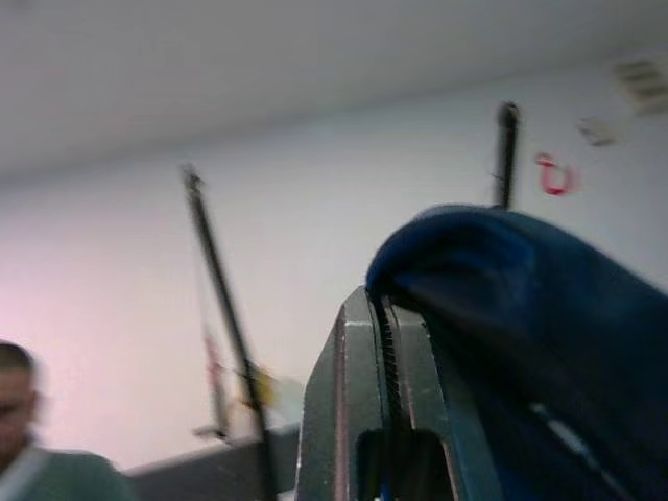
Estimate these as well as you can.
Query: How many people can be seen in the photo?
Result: There is one person in view.
Query: Does point (514, 220) fall at a range of less than 200 millimetres from the camera? Answer yes or no.
Result: yes
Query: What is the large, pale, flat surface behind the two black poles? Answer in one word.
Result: Wall
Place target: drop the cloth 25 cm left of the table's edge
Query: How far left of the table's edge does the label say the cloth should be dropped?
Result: 25 cm
Query: Along the viewing direction, how far away is the navy garment at pixel (522, 312)? Report lengths in mm. No need to be exact.
Result: 87 millimetres
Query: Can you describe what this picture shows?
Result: A tilted, blurry indoor view shows a grey gripper next to dark blue fabric, with black poles, a pale wall and part of a man at the lower left.
